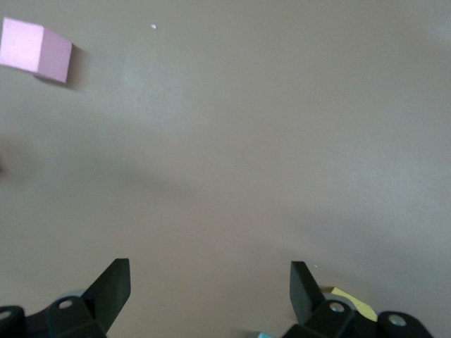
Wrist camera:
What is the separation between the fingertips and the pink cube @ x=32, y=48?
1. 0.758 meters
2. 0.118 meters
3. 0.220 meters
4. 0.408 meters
4.
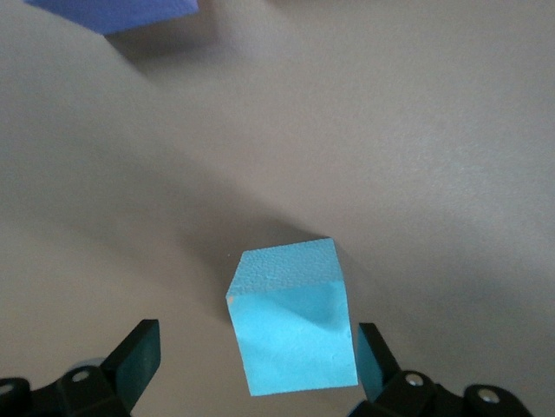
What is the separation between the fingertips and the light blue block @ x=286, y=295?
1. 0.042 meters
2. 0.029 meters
2.
